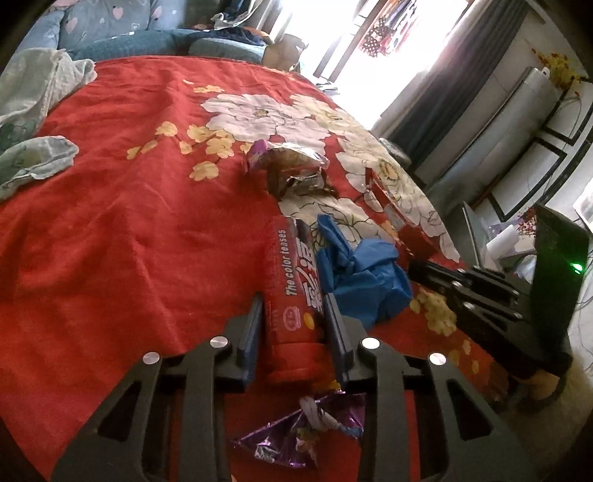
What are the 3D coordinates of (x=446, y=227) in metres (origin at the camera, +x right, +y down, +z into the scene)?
(0.893, -0.094, 1.138)

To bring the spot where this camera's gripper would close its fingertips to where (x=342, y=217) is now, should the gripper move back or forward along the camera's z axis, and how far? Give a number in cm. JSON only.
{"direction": "forward", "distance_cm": 5.8}

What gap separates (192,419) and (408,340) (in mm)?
154

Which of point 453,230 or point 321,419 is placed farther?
point 453,230

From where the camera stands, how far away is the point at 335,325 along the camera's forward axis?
9.0cm

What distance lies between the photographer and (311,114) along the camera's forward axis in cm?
30.6

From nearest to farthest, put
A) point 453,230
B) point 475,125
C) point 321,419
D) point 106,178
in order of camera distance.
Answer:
point 321,419 < point 106,178 < point 453,230 < point 475,125

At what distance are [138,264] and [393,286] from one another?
0.143m

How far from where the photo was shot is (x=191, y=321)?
9.6cm

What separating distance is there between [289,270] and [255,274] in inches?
1.08

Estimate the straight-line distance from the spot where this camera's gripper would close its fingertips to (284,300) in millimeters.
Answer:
30

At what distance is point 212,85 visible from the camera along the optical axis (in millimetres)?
256

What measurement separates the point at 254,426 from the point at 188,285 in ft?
0.252

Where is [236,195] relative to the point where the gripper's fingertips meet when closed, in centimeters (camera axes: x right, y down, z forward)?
(-4.2, -6.9, 2.4)

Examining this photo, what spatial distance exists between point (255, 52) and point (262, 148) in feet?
5.096

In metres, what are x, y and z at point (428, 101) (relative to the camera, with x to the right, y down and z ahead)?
(1.078, -1.154, 1.356)

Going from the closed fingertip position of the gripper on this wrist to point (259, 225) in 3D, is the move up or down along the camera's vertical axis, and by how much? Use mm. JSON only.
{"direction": "up", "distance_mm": 47}

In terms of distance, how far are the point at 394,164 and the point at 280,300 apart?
30.0 centimetres

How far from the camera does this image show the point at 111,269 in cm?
8.1

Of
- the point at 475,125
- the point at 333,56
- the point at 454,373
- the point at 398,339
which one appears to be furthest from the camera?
the point at 333,56

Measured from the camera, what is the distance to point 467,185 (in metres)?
1.407

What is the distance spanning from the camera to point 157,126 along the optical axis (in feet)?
0.467

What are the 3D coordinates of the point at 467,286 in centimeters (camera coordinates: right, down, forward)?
(14.7, 3.7, 15.2)

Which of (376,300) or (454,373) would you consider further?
(376,300)

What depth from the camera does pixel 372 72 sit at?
2.000 m

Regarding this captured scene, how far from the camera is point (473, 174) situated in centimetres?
132.1

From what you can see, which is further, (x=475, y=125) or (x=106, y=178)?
(x=475, y=125)
